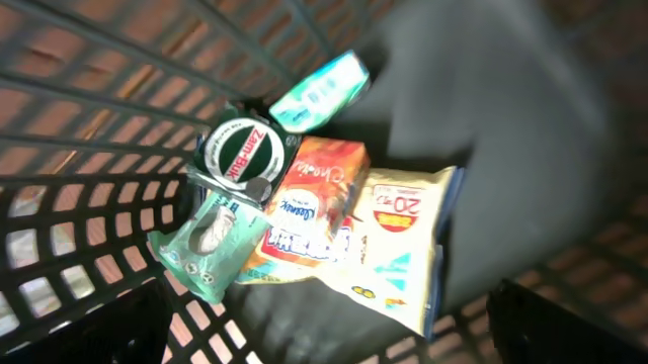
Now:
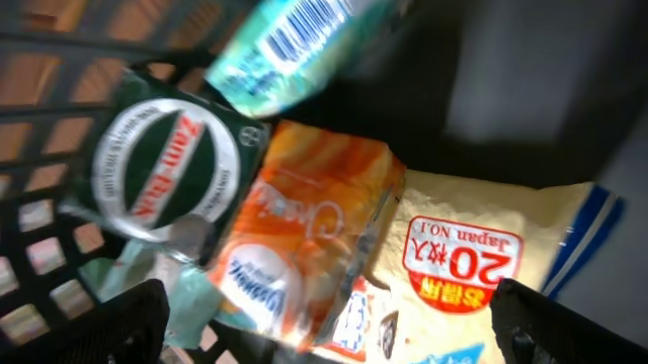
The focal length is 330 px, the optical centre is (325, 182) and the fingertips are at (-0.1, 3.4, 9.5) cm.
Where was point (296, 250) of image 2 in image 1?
[320, 189]
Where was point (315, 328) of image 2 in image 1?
[331, 222]
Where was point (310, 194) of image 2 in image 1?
[326, 163]
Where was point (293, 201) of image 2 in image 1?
[317, 167]
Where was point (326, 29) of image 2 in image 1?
[335, 92]
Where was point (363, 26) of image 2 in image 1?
[351, 93]
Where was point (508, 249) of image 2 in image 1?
[420, 195]
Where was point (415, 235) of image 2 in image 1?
[376, 192]
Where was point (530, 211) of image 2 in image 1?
[428, 179]
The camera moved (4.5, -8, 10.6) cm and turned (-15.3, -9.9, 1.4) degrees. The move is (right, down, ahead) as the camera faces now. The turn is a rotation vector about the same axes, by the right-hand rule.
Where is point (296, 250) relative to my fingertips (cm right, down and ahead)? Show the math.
In image 1: (320, 189)
Lens distortion: small
Without the rotation = (320, 189) rotated by (15.3, 9.9, -1.4) degrees = (378, 98)
Disparity in y = 98 − 250 = -152 px
Pixels from centre = 98 − 182 = -84 px
Depth = (focal length × move down − pixels from centre × move ahead) ÷ disparity = (330 × (-8) − (-84) × 10.6) ÷ (-152) = (-2640 − (-890.4)) ÷ (-152) = -1749.6 ÷ (-152) = 11.5 cm
Right of the camera = (x − centre x) × depth ÷ focal length = (296 − 325) × 11.5 ÷ 330 = -1.0 cm
Down from the camera = (y − centre y) × depth ÷ focal length = (250 − 182) × 11.5 ÷ 330 = 2.4 cm
From the fingertips = (right, down, depth) − fingertips = (-1.0, 2.4, 11.5) − (-0.1, 3.4, 9.5) = (-0.9, -1.0, 2.0) cm
Is that point where the fingertips would close? no
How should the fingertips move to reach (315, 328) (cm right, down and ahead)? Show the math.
In image 1: (331, 222)
Lens distortion: small
Without the rotation = (331, 222) rotated by (15.3, 9.9, -1.4) degrees = (389, 132)
Disparity in y = 132 − 328 = -196 px
Pixels from centre = 132 − 182 = -50 px
Depth = (focal length × move down − pixels from centre × move ahead) ÷ disparity = (330 × (-8) − (-50) × 10.6) ÷ (-196) = (-2640 − (-530)) ÷ (-196) = -2110 ÷ (-196) = 10.8 cm
Right of the camera = (x − centre x) × depth ÷ focal length = (315 − 325) × 10.8 ÷ 330 = -0.3 cm
Down from the camera = (y − centre y) × depth ÷ focal length = (328 − 182) × 10.8 ÷ 330 = 4.8 cm
From the fingertips = (right, down, depth) − fingertips = (-0.3, 4.8, 10.8) − (-0.1, 3.4, 9.5) = (-0.2, 1.4, 1.3) cm
Is that point where the fingertips would close? no
